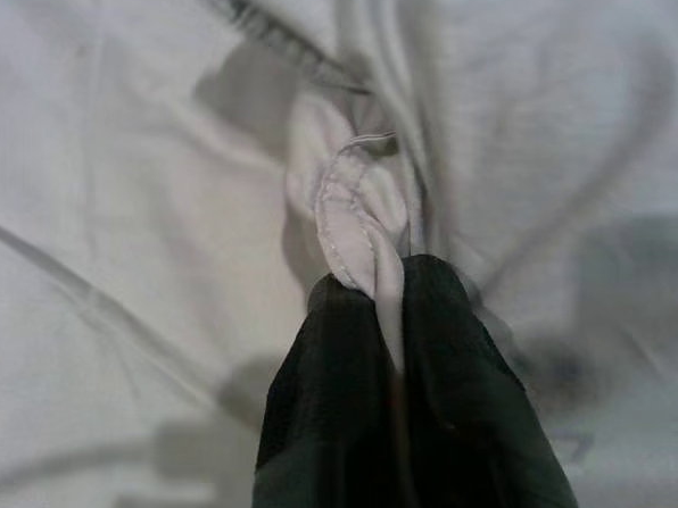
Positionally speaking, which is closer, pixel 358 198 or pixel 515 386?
pixel 515 386

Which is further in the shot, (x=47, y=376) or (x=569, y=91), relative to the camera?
(x=47, y=376)

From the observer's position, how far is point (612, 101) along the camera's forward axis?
3.01 inches

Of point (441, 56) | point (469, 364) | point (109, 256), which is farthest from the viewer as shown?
point (109, 256)

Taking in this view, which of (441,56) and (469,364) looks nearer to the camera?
(469,364)

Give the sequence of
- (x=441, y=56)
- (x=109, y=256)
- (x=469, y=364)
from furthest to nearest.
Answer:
(x=109, y=256)
(x=441, y=56)
(x=469, y=364)

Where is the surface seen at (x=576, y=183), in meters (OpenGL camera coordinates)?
(0.042, 0.012, -0.080)

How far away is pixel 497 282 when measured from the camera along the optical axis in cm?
8.7

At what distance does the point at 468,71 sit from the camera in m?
0.083

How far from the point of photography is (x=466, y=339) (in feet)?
0.216

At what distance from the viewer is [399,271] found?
3.00 inches

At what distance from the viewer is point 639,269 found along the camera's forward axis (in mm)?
77

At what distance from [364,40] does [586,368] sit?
2.81 inches

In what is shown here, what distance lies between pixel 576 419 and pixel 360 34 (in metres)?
0.080

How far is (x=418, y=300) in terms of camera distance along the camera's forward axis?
72 millimetres

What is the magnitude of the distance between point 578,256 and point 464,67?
1.56 inches

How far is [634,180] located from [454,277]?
0.112 feet

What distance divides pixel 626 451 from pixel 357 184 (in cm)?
6.7

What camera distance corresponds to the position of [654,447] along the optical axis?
0.261ft

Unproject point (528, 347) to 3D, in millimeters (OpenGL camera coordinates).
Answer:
(35, -17, -86)

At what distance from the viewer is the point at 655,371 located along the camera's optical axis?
77 mm

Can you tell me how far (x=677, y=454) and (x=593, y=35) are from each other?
7.4 cm

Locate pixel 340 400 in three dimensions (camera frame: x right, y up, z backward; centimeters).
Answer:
(0.0, -1.9, -6.1)
